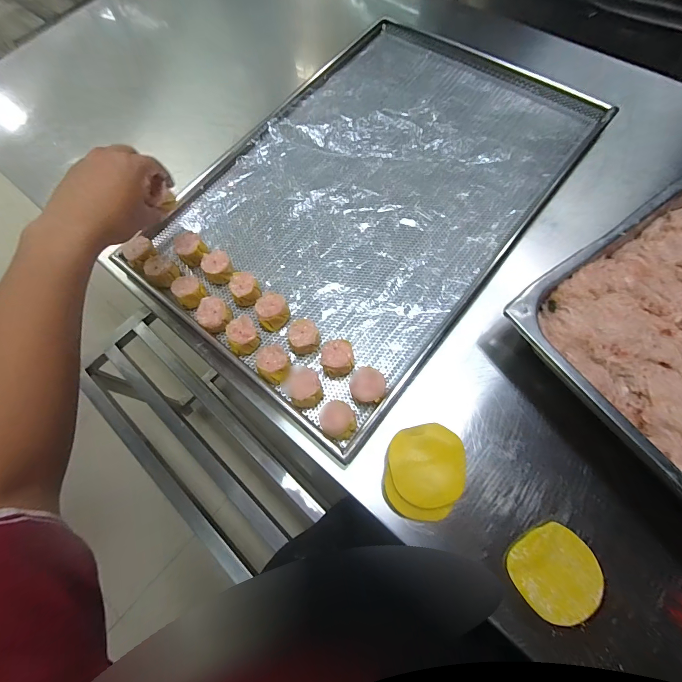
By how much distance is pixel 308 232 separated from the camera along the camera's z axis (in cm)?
48.8

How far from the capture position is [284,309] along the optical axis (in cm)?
42.0

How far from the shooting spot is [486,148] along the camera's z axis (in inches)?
20.02

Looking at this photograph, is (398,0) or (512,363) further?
(398,0)

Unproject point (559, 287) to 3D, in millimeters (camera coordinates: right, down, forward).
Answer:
(232, -56, 366)

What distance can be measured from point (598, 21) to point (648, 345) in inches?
50.76

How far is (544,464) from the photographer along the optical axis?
0.361 meters

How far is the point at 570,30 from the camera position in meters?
1.095

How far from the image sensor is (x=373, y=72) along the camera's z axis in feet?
1.903

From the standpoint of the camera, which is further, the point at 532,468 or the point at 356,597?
the point at 356,597

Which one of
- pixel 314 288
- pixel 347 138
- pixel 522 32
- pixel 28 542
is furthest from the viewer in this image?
pixel 522 32

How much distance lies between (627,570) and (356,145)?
606mm

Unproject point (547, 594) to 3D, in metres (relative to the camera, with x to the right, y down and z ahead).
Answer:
(0.190, 0.233, 0.316)

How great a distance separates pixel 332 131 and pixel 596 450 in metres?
0.548

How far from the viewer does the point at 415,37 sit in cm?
60.4

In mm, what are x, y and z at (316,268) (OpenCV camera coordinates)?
(-33, -97, 465)

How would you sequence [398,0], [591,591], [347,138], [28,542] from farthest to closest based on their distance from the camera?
1. [398,0]
2. [347,138]
3. [591,591]
4. [28,542]

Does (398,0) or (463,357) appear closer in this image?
(463,357)

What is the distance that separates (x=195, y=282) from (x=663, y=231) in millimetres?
560

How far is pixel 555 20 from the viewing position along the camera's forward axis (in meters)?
1.119

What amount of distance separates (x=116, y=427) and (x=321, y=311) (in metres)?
0.567

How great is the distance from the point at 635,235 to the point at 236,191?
0.527 metres

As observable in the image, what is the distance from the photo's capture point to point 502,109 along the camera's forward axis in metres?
0.533
